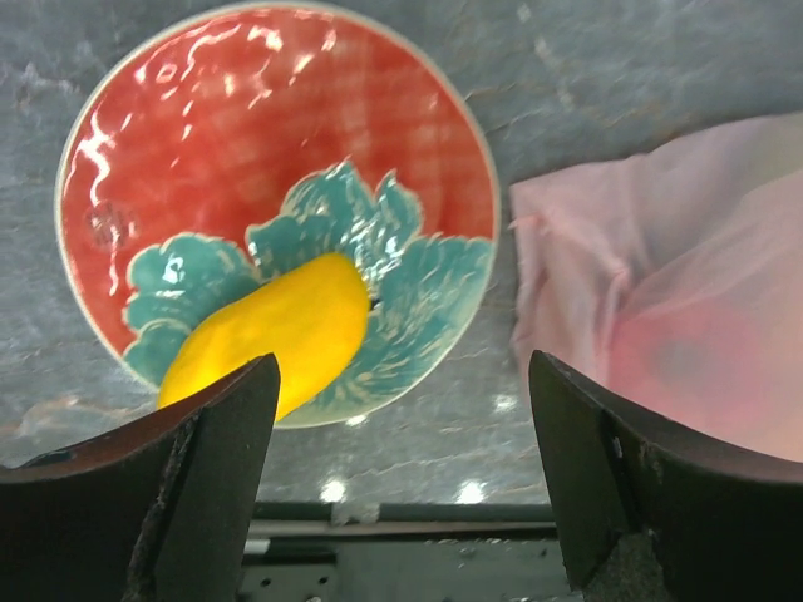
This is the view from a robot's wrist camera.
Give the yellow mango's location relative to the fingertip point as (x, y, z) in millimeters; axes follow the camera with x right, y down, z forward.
-47, -11, 84

